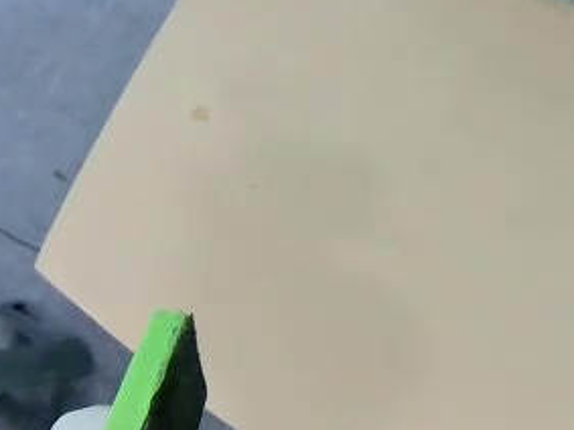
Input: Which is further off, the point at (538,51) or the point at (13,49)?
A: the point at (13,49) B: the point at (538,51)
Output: A: the point at (13,49)
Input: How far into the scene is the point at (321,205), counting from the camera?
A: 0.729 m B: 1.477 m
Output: A: 0.729 m
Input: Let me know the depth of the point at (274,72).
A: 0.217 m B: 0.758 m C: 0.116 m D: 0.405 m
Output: B: 0.758 m
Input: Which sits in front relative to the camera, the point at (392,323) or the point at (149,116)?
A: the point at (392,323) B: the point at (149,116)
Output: A: the point at (392,323)
